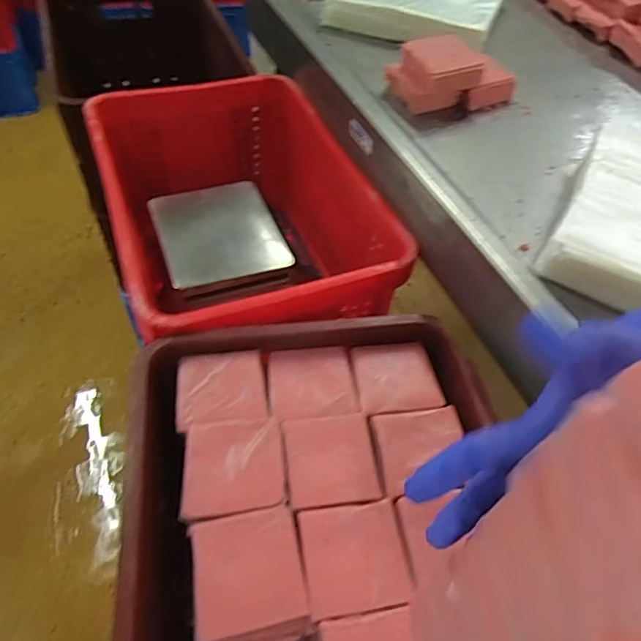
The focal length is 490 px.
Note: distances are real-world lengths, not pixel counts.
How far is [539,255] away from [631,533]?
43.9 centimetres

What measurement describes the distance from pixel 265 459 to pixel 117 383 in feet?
3.406

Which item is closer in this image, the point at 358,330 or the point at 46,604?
the point at 358,330

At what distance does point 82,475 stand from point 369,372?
990 millimetres

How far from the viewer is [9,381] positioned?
4.430 ft

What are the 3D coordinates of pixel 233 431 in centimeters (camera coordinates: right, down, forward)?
(-8.8, 11.2, 49.8)

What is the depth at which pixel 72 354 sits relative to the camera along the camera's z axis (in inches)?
55.52

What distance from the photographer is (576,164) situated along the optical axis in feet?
2.265

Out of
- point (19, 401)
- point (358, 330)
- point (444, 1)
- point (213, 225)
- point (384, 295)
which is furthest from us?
point (19, 401)

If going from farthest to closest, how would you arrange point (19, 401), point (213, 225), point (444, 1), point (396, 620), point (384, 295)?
point (19, 401), point (444, 1), point (213, 225), point (384, 295), point (396, 620)

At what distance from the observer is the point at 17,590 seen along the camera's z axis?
3.484ft

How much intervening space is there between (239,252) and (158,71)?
0.898 m

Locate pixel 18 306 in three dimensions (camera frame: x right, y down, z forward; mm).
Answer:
(-943, -45, 1538)

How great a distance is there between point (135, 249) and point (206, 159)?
435 mm

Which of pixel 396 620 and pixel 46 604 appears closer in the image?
pixel 396 620

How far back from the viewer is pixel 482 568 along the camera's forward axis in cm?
23.9

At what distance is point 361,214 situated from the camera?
75.9cm

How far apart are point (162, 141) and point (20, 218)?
3.779 ft

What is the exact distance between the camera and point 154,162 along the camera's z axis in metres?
0.952

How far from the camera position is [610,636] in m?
0.158

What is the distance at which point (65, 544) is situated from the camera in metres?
1.132

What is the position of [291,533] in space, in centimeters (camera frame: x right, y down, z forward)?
(-2.6, 19.5, 45.0)

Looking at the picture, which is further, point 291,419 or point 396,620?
point 291,419
